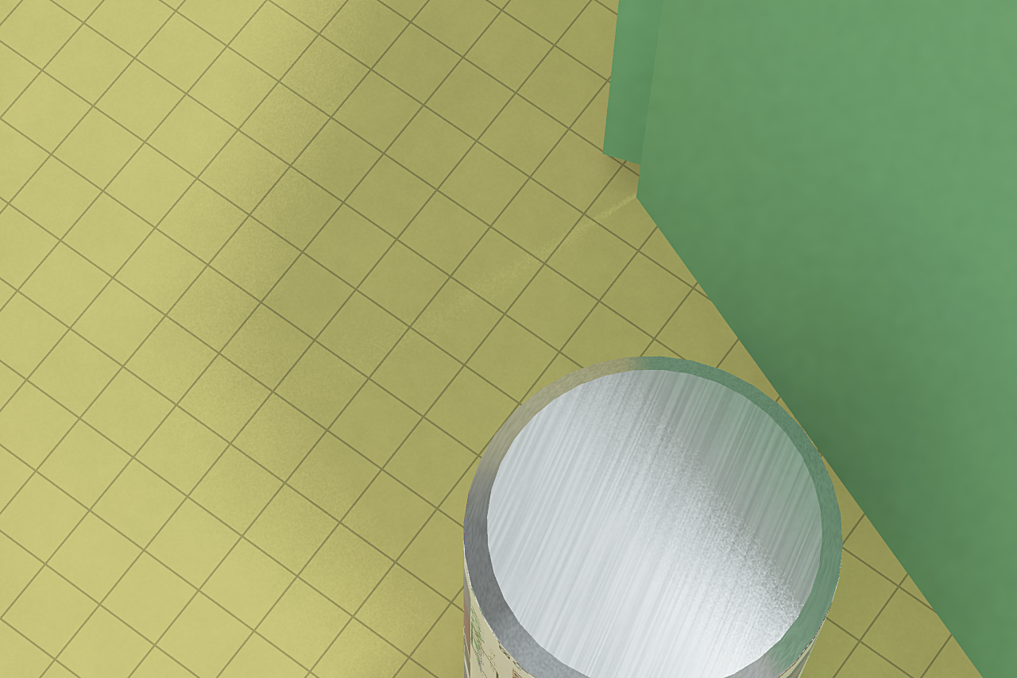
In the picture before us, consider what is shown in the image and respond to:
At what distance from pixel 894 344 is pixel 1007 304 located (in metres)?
0.064

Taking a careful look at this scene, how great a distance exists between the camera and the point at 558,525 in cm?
51.1

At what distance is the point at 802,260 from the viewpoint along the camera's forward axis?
1.918 feet

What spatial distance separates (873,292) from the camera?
55.7 cm

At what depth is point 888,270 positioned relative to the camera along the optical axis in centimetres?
54.3

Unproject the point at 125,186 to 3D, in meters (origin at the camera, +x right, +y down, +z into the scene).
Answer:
(-0.086, -0.034, 0.665)

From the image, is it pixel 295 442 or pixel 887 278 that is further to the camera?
pixel 295 442

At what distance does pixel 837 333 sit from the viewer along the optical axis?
59.0 centimetres

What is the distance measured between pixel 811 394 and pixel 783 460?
113 millimetres

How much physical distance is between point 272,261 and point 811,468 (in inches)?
7.15

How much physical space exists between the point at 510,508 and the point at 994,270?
0.092 metres

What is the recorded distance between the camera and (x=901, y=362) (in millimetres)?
565

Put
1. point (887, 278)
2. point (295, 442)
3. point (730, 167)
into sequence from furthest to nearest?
1. point (295, 442)
2. point (730, 167)
3. point (887, 278)

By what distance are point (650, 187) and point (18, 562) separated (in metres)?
0.159

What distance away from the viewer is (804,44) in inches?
20.44

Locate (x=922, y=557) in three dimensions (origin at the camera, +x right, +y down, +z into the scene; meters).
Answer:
(0.087, 0.046, 0.621)

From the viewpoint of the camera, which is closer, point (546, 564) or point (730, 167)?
point (546, 564)

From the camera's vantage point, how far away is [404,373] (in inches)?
25.60

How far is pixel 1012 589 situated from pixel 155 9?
241 mm

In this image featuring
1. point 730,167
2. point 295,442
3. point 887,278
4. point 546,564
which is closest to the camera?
point 546,564

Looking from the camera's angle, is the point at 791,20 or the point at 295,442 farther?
the point at 295,442

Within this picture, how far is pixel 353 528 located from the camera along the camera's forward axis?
63.8cm

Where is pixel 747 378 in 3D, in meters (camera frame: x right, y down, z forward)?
(0.052, 0.009, 0.651)
